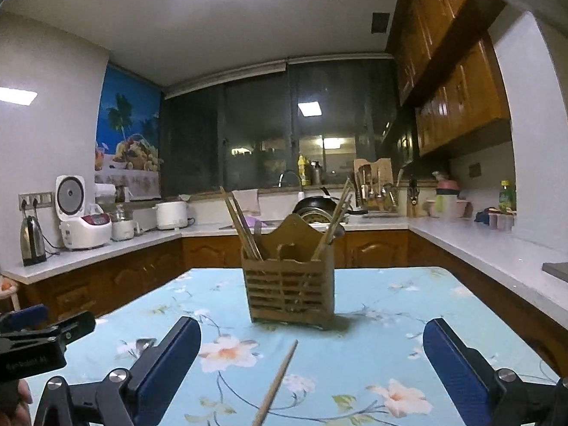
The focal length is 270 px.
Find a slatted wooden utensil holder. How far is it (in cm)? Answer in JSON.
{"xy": [289, 289], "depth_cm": 42.1}
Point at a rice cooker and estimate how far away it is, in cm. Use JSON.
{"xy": [172, 215], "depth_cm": 179.4}
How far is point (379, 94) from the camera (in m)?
1.946
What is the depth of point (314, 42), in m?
1.730
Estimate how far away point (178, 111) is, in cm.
218.8
